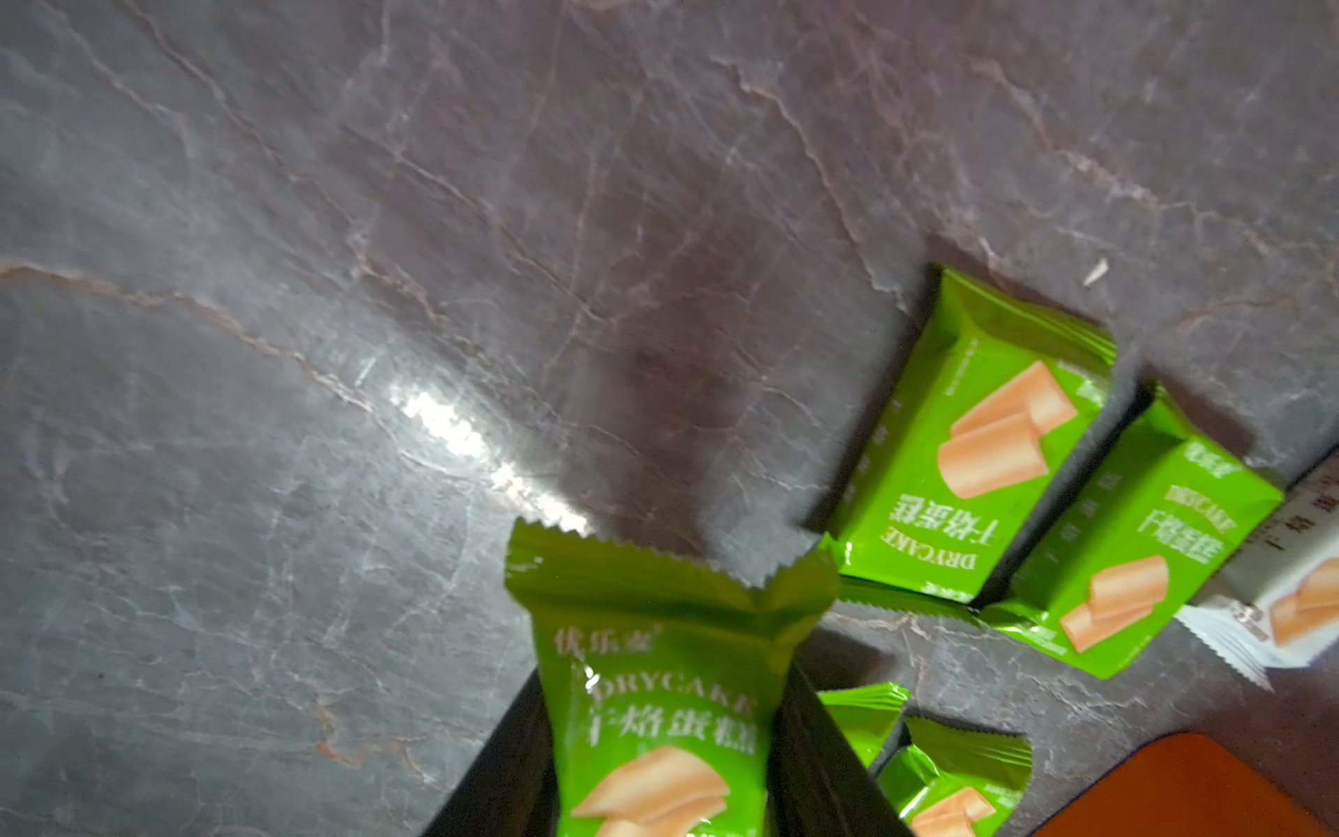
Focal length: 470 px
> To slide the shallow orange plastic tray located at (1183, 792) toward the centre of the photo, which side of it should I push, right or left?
right
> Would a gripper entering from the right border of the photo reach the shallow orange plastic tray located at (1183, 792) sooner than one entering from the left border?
yes
